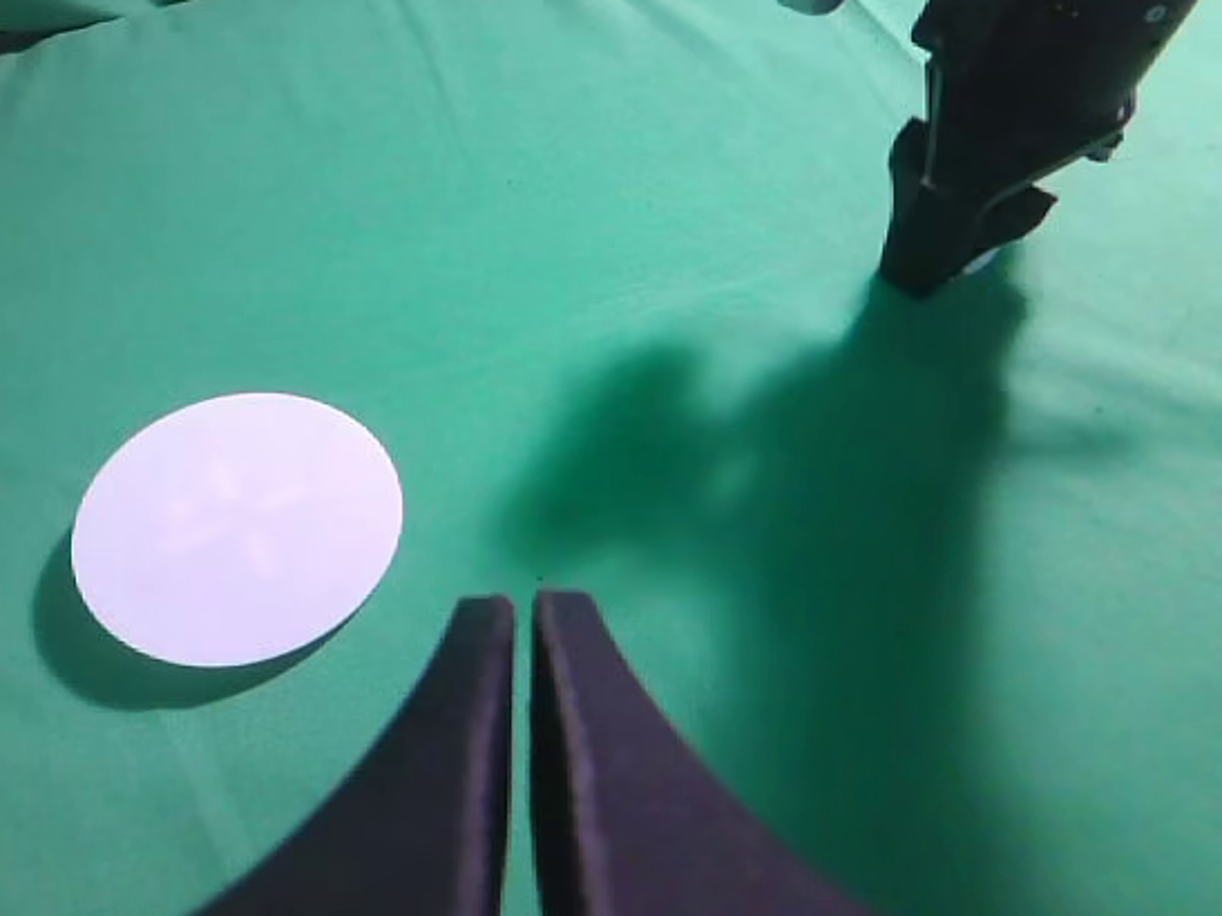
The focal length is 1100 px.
Operator: The round white plate: how wide? Tell me briefly.
Robot: roughly 11.9 cm
Operator: distance camera the round white plate
Tell me briefly.
Robot: Somewhere near 40.1 cm.
